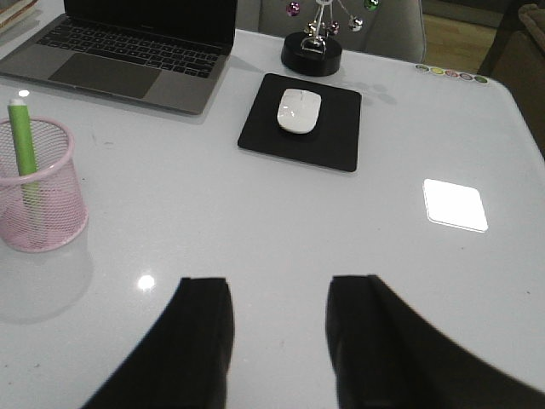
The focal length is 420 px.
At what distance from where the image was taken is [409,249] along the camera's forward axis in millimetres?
476

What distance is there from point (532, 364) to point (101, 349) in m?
0.39

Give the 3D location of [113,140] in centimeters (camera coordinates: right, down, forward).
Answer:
(-19.9, -6.9, 53.8)

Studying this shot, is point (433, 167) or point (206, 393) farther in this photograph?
point (433, 167)

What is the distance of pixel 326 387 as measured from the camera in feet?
1.17

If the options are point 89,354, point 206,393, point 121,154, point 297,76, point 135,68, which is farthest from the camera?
point 297,76

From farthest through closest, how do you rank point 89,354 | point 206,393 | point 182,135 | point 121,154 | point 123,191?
point 182,135
point 121,154
point 123,191
point 89,354
point 206,393

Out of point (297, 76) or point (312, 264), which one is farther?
point (297, 76)

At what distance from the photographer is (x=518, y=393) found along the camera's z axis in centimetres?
6.6

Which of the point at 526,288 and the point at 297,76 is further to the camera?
the point at 297,76

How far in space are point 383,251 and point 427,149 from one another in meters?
0.22

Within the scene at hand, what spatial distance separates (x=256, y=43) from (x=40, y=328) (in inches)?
23.68

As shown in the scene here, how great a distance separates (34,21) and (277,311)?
66.5 cm

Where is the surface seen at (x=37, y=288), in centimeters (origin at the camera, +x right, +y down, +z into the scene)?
(-21.1, 8.5, 38.4)

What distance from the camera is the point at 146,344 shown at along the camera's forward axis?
8.4cm

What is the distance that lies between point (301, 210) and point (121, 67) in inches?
14.43

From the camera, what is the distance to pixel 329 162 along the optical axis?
562 millimetres

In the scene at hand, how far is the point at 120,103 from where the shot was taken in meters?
0.59

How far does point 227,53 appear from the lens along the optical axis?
2.348 ft

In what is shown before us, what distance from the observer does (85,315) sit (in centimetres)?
37.2

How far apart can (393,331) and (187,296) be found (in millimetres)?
48

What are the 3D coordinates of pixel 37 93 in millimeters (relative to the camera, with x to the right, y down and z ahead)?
(-321, -140, 584)

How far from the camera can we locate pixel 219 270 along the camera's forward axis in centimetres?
42.2
